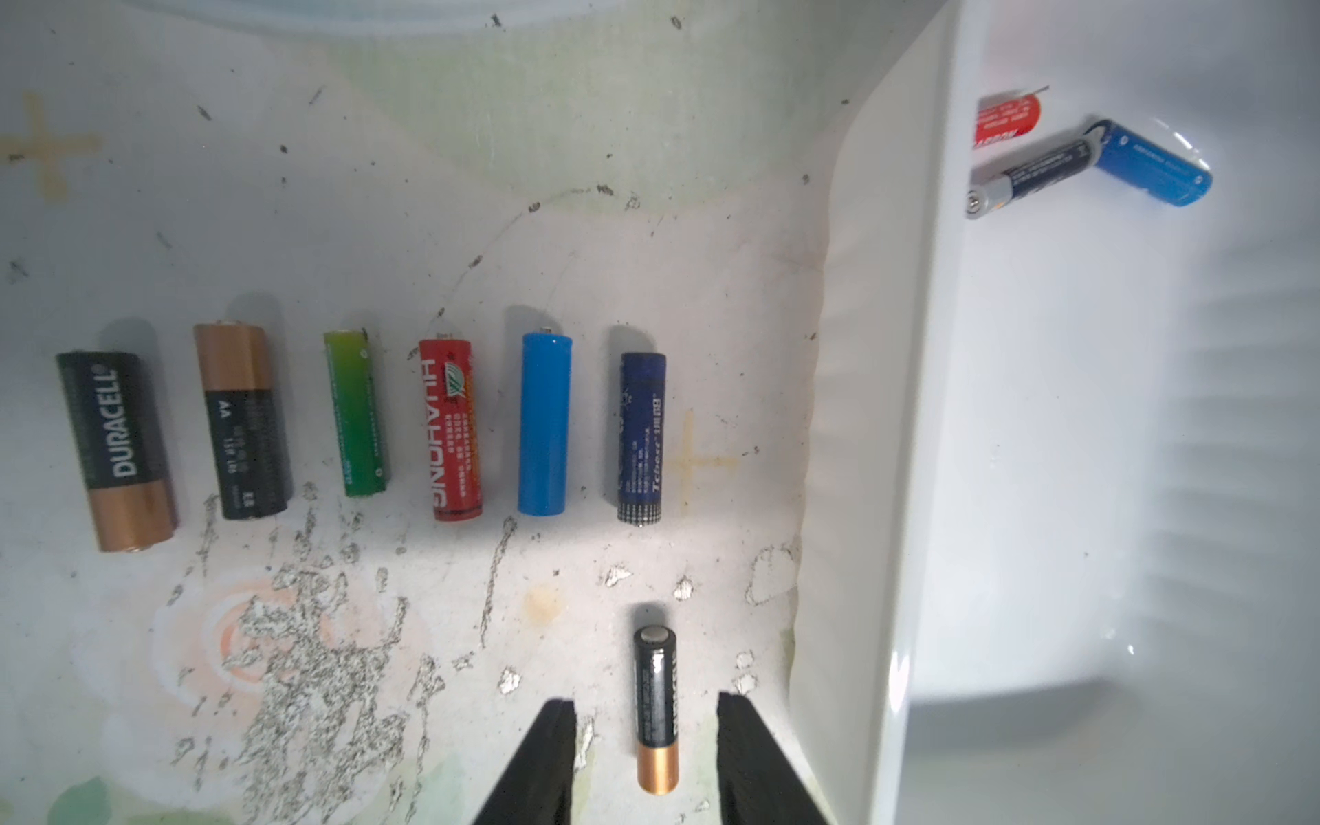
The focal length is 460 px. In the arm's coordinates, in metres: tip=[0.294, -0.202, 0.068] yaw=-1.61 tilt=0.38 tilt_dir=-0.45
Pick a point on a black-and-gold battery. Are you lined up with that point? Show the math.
Black-and-gold battery: at (656, 665)
Spot straight below the gripper: (620, 580)
Offset right in the picture ≈ 0.010 m
Offset up in the picture ≈ -0.021 m
Picture right, in the arm's axes = (cos(yaw), sin(yaw)) = (cos(-1.61), sin(-1.61)) = (-0.039, -0.999)
Picture up, in the arm's axes = (-sin(yaw), cos(yaw)) = (0.999, -0.039)
Move = offset right × picture right + offset up × picture up = 0.010 × (-0.039, -0.999) + (-0.021) × (0.999, -0.039) = (-0.021, -0.009) m
New position = tip + move = (0.294, -0.202) + (-0.021, -0.009) = (0.273, -0.211) m
Distance to move = √((-0.021)² + (-0.009)²) = 0.023 m
Lined up (within 0.02 m)? 0.023 ≥ 0.02, so no
